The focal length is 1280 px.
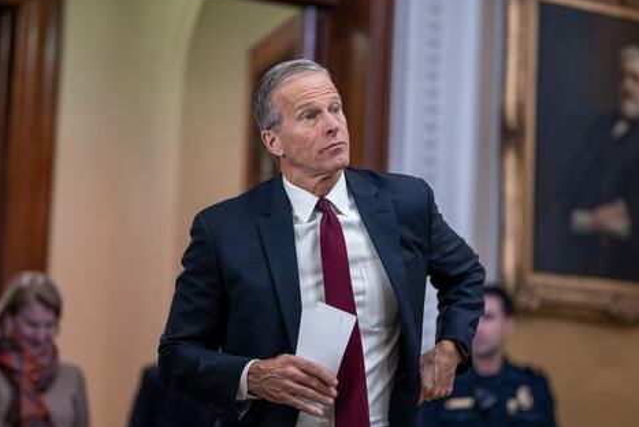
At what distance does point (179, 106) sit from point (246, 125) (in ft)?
1.85

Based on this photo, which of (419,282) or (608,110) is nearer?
(419,282)

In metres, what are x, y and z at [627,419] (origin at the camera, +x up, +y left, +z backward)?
(-1.07, -1.60, -6.63)

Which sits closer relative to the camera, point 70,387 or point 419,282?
point 419,282

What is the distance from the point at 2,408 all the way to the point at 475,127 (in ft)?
8.45

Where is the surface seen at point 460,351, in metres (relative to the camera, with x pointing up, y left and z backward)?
(-0.33, -0.33, -3.02)

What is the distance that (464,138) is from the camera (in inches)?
244

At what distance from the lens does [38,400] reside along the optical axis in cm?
554

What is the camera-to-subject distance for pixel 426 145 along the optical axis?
6179mm

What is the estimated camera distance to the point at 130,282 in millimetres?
8647

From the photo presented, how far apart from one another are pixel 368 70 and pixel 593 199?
1.38 metres

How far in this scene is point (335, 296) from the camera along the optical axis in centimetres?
297

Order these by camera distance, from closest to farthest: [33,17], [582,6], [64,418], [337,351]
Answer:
[337,351]
[64,418]
[582,6]
[33,17]

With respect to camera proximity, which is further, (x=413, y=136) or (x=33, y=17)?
(x=33, y=17)

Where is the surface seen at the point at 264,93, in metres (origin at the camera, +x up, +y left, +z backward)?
(0.29, 0.13, -3.16)

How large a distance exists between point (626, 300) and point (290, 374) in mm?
4181

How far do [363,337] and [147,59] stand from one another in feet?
20.2

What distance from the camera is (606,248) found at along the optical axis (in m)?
6.62

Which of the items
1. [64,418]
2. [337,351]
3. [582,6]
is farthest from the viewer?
[582,6]

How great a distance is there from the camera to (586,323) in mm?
6579

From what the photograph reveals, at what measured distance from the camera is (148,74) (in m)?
8.91

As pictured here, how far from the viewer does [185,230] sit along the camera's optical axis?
8.79 metres

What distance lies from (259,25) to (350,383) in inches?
227
